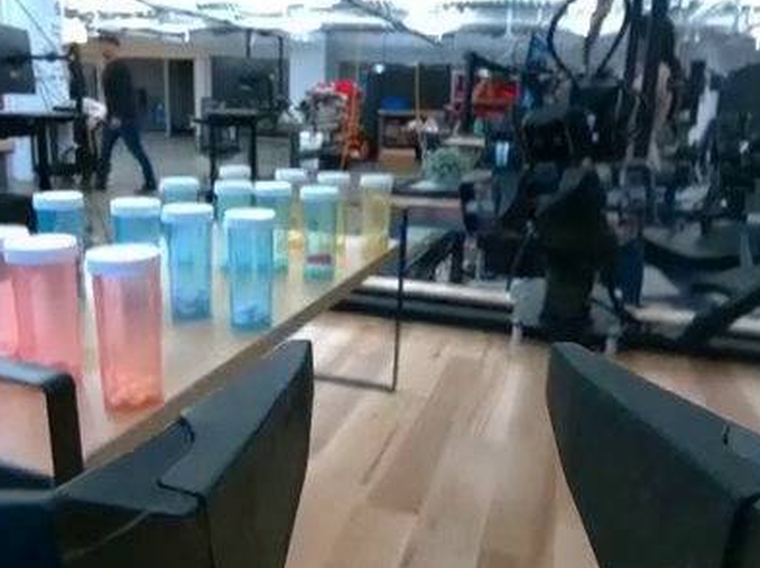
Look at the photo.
Question for the scene: gripper goes 500mm ahead in its facing direction — is the pale blue bottle at (271, 192) still beyond it? No
left shift needed to align gripper with the pale blue bottle at (271, 192)? Yes
